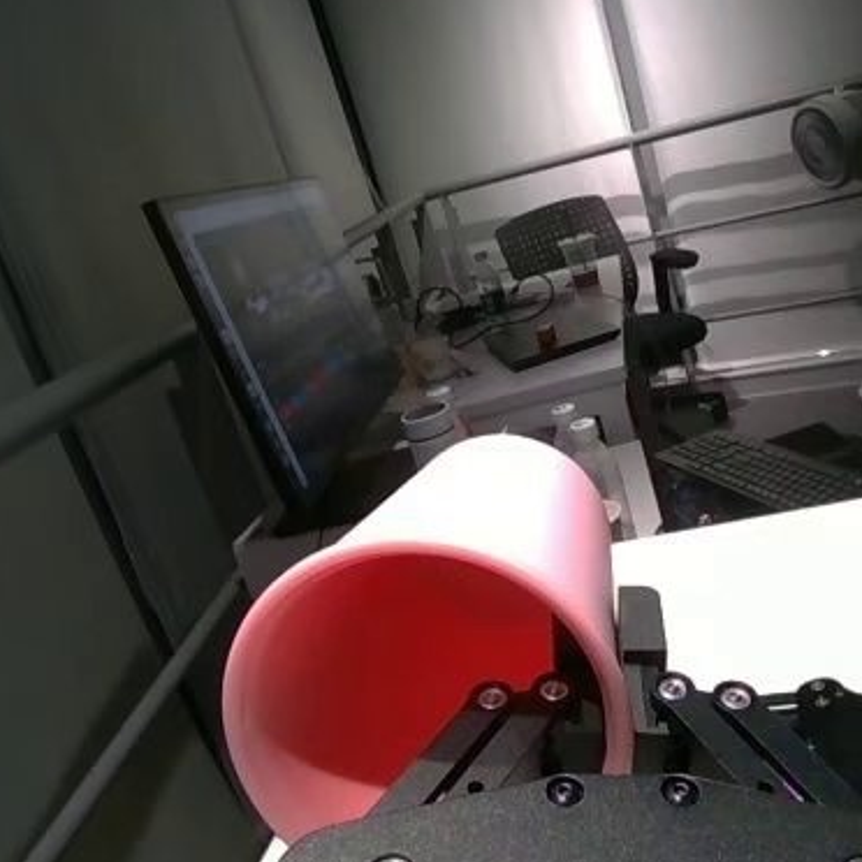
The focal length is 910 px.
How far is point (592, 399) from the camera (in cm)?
155.5
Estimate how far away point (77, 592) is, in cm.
120.8
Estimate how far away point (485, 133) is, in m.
3.19
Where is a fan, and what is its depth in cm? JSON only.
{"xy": [839, 128], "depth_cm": 261.7}
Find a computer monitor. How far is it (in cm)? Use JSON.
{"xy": [258, 256], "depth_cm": 112.9}
